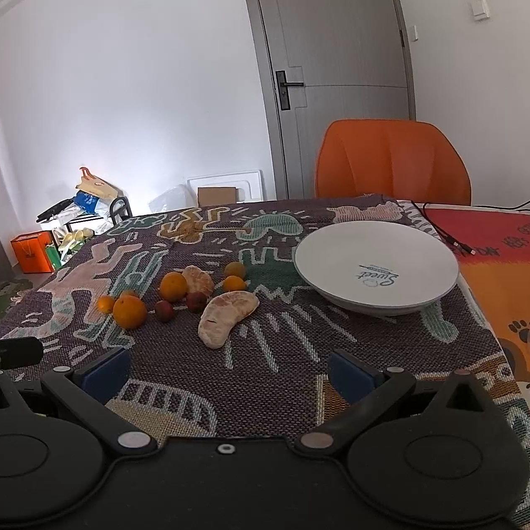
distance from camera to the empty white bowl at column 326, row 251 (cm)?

40.9 cm.

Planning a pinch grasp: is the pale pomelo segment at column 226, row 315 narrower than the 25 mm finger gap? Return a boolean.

False

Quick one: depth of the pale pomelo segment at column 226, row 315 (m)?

Somewhere near 0.338 m.

